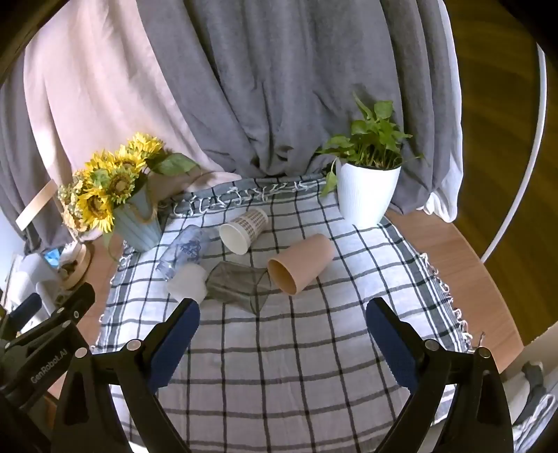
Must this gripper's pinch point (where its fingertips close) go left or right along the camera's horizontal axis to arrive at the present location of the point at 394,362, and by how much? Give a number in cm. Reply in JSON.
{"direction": "right", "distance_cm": 4.7}

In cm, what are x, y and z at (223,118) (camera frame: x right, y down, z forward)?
(-13.2, -27.1, 41.3)

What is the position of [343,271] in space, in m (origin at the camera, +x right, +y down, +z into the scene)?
(0.114, 0.059, 0.384)

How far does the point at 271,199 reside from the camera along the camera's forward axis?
0.558 meters

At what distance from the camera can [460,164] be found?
36.3 cm

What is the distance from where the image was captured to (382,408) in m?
0.205

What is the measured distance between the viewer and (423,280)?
0.342 m

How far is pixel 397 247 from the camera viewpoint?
406 mm

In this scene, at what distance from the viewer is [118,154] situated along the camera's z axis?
333 millimetres

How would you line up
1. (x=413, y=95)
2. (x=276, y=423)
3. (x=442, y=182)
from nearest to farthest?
(x=276, y=423) → (x=413, y=95) → (x=442, y=182)

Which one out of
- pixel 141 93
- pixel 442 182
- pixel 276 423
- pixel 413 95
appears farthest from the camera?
pixel 442 182

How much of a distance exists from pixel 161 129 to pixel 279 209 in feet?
1.201

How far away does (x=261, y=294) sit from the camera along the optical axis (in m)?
0.367

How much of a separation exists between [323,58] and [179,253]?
522mm

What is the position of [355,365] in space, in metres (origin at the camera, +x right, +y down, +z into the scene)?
(0.106, 0.183, 0.262)

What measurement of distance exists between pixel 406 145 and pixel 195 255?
20.57 inches

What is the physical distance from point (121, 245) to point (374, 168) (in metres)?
0.680

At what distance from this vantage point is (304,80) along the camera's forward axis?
350 millimetres

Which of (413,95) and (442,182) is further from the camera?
(442,182)

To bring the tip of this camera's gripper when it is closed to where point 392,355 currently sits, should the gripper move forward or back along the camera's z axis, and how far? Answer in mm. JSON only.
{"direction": "back", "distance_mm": 54}

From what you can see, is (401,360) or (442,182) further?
(442,182)

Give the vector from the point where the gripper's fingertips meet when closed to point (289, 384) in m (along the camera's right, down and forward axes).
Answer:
(0.009, 0.168, 0.124)

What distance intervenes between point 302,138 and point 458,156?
1.281 ft

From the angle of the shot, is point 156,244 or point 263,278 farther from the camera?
point 156,244

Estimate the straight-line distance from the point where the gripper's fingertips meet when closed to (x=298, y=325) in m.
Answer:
0.216

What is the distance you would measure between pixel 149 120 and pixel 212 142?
0.190 metres

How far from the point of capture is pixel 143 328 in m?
0.323
